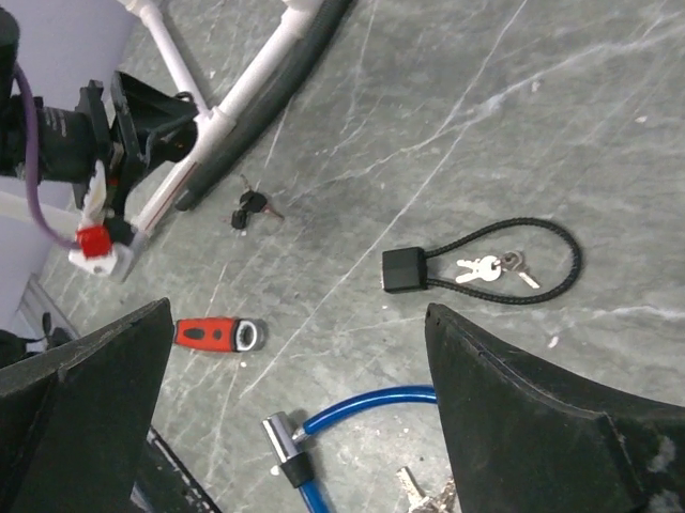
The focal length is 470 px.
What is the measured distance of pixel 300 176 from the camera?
0.480m

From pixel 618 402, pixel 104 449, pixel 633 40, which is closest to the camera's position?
pixel 618 402

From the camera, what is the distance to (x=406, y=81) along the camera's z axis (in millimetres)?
425

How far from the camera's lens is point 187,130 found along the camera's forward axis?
42.9 centimetres

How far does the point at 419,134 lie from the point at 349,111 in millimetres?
87

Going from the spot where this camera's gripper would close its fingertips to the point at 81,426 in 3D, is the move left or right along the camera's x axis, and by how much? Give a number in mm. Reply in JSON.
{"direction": "left", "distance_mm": 38}

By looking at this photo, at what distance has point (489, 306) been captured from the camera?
338mm

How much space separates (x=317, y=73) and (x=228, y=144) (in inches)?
5.14

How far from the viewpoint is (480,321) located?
1.116 ft

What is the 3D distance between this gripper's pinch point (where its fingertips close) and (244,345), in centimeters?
33.4

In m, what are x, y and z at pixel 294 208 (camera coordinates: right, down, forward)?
(-0.049, -0.049, 0.474)

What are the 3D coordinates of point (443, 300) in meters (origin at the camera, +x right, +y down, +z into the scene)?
(0.076, 0.034, 0.360)

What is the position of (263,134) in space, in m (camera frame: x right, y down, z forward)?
(-0.091, -0.141, 0.530)

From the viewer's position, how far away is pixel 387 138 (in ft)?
1.389

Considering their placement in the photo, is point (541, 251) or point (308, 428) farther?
point (308, 428)

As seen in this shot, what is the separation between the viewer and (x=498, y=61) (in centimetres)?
37.5

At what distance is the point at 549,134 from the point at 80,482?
34.7 centimetres

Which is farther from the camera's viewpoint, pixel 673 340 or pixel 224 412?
pixel 224 412

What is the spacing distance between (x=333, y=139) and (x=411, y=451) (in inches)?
11.50

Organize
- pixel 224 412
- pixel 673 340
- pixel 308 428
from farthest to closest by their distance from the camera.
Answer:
pixel 224 412 → pixel 308 428 → pixel 673 340

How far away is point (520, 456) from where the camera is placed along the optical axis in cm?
8.1

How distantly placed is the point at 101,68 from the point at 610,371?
35.72 inches

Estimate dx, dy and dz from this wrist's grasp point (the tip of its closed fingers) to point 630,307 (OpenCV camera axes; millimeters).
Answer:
(188, 13, 140)

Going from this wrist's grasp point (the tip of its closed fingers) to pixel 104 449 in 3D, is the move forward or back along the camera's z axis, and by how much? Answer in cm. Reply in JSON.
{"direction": "back", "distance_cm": 4.9}

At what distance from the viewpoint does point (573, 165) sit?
0.326m

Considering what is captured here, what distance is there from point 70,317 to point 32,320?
14.3cm

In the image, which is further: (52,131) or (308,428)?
(308,428)
